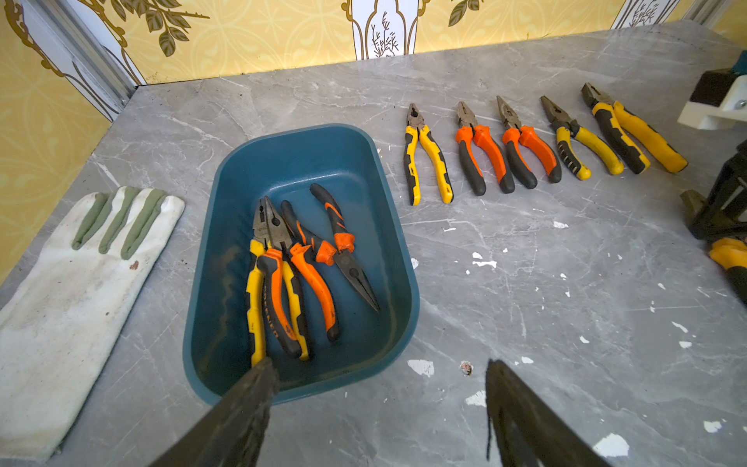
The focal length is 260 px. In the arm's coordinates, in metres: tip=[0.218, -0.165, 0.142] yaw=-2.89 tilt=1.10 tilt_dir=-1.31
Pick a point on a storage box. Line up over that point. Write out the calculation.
Storage box: at (306, 161)
Spot straight below the gripper: (380, 402)
Gap right in the picture ≈ -0.086 m
Gap up in the picture ≈ 0.229 m
Picture right, in the arm's axes = (cos(yaw), sin(yaw)) = (cos(-2.89), sin(-2.89)) = (-0.969, -0.249)
Picture up, in the arm's axes = (-sin(yaw), cos(yaw)) = (0.249, -0.969)
Move = gap right × picture right + gap up × picture up = -0.086 × (-0.969, -0.249) + 0.229 × (0.249, -0.969) = (0.140, -0.200) m
Target = tip + move = (0.218, -0.165) + (0.140, -0.200) = (0.358, -0.365) m
Length of the move = √(0.140² + (-0.200)²) = 0.244 m
Lined up before moving (within 0.02 m)? 0.244 ≥ 0.02, so no
